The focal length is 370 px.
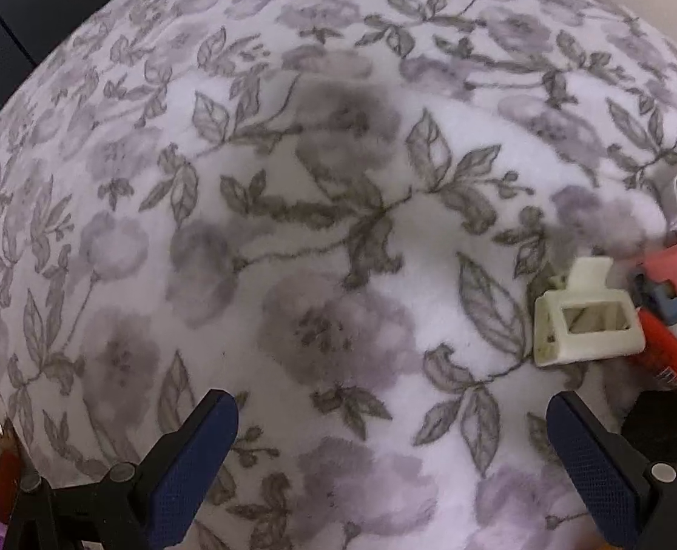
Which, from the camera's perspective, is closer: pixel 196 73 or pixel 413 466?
pixel 413 466

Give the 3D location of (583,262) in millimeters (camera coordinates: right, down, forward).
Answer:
(111, -7, 144)

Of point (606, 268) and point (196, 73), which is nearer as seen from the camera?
point (606, 268)

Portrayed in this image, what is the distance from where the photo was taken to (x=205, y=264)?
0.645ft

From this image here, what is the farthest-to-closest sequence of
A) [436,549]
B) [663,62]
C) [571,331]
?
[663,62], [571,331], [436,549]

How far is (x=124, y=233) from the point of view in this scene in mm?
212

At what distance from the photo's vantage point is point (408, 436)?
0.520 feet

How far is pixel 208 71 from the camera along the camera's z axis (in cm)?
25.0

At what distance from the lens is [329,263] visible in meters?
0.188

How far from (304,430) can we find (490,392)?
0.090 m

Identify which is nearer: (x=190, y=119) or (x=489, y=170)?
(x=489, y=170)

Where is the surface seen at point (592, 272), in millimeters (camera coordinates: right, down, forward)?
(118, -2, 145)

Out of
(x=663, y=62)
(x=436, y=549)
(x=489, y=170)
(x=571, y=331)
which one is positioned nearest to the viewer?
(x=436, y=549)

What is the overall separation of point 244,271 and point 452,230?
111 mm

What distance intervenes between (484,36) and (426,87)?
0.087 metres

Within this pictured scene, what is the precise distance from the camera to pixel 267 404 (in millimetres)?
170

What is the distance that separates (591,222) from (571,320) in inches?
2.47

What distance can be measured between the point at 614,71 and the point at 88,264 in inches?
16.86

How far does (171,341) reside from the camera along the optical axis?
0.186 m

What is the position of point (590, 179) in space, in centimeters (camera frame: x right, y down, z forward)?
(14.8, -5.9, 18.0)

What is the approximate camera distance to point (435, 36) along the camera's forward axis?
0.782 feet

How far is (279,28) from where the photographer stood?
10.20 inches

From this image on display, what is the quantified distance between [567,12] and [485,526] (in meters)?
0.423
